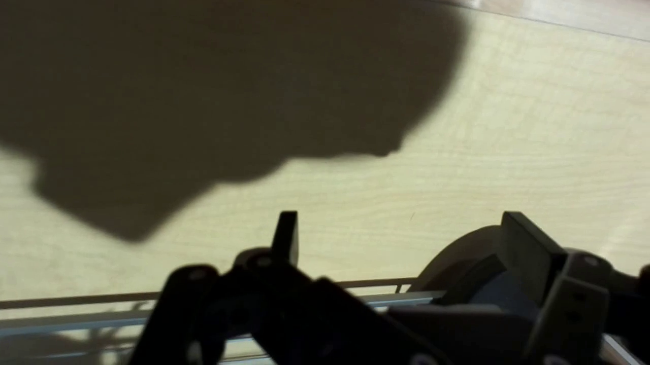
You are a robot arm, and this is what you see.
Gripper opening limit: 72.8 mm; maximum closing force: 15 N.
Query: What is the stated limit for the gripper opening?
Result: 72.8 mm
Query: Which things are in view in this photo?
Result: A pale surface with wood grain, a large shadow, metallic rails, a dark rounded object and black gripper fingers are in view.
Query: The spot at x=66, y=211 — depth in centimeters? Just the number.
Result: 23
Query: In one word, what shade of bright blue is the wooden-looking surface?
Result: Beige
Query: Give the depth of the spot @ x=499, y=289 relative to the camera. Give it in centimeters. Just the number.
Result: 29
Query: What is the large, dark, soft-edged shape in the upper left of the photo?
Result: It is a shadow cast on the surface.
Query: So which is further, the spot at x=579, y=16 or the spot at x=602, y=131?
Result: spot at x=602, y=131
